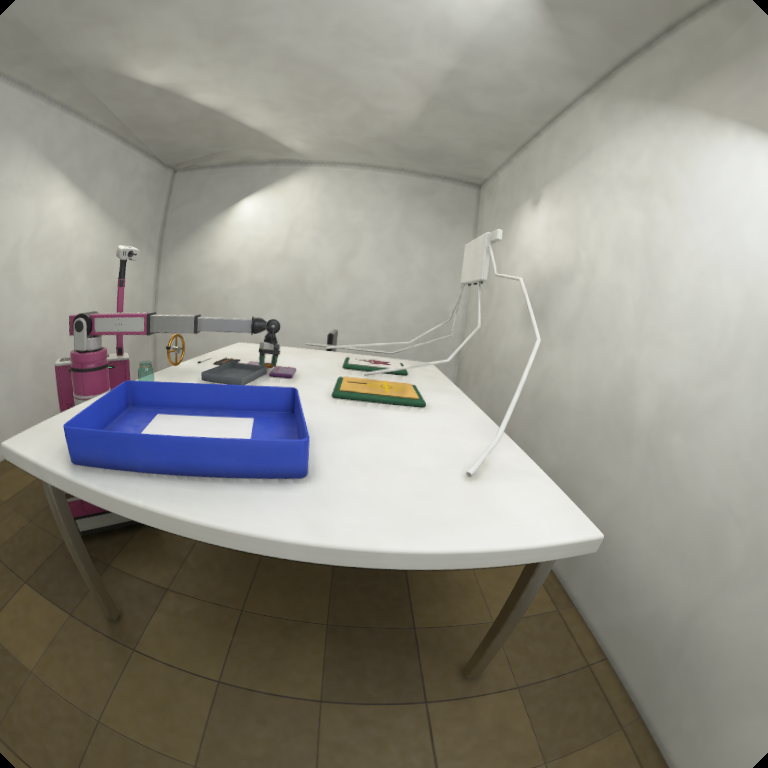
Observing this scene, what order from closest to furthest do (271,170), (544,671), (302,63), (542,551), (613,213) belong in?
(542,551) → (544,671) → (613,213) → (302,63) → (271,170)

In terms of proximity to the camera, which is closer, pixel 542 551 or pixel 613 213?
pixel 542 551

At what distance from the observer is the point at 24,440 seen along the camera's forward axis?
434 millimetres

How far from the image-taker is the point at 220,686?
0.566 m

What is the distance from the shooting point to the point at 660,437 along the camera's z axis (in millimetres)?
804

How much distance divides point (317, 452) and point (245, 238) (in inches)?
117.65

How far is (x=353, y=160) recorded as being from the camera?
2.635m

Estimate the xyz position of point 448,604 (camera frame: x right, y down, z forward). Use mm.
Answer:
(260, 890, 1066)

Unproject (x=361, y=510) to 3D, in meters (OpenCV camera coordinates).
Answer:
(-0.041, 0.230, 0.551)

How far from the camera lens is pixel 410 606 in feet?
3.439

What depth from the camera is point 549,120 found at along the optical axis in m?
1.401

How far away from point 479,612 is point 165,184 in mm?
4505

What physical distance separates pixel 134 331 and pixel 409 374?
1.475 m

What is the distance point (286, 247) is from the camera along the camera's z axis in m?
2.933

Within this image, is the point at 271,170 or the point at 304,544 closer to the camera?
the point at 304,544

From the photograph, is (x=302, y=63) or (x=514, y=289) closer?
(x=302, y=63)

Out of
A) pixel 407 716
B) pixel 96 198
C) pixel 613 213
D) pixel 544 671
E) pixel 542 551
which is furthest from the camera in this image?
pixel 96 198

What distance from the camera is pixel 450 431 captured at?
100.3 cm

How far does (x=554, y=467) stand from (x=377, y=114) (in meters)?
2.583

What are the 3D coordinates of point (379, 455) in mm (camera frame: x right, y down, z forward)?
(-11, 177, 781)

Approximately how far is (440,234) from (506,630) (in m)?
3.208

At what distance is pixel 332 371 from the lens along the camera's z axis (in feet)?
5.361

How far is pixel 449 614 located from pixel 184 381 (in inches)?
55.32
